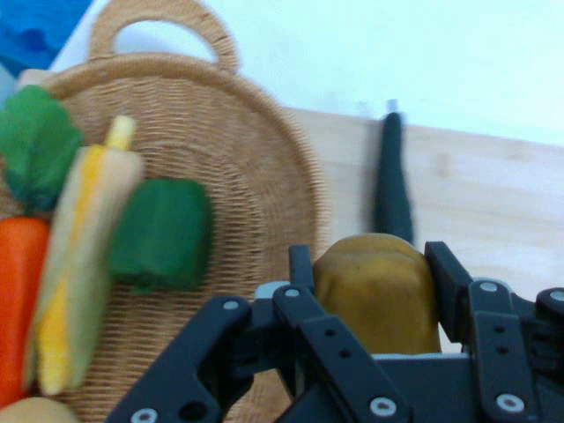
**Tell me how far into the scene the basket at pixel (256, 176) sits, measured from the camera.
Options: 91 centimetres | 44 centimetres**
44 centimetres

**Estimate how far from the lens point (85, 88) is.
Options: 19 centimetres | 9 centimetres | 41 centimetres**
41 centimetres

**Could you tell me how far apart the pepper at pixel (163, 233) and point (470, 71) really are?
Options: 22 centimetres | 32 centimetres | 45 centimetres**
32 centimetres

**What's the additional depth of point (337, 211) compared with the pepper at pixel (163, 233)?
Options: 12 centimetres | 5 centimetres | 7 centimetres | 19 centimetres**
7 centimetres

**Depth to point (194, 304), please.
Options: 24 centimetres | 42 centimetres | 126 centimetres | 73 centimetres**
42 centimetres

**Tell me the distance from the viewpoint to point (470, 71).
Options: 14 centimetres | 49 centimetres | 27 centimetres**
49 centimetres

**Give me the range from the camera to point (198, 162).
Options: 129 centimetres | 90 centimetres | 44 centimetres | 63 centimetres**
44 centimetres

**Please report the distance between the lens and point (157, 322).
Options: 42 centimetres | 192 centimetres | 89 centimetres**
42 centimetres

